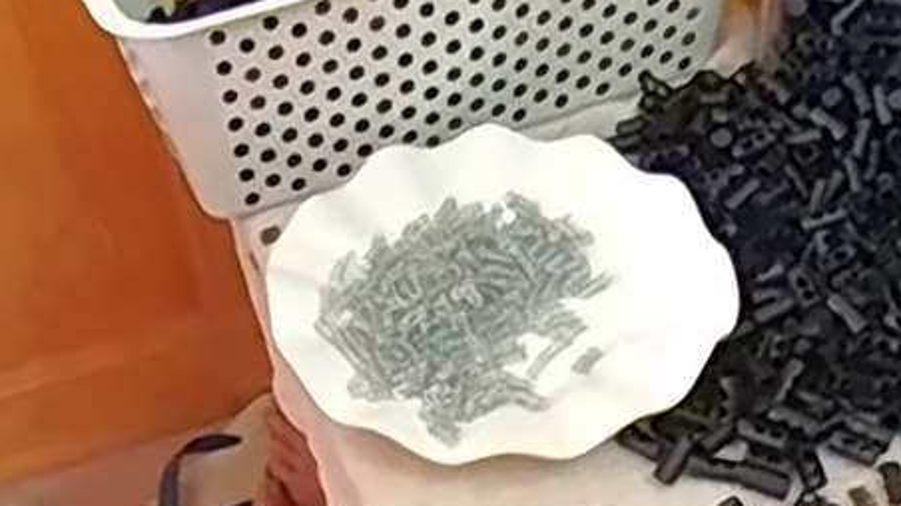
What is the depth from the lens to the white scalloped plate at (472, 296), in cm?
52.4
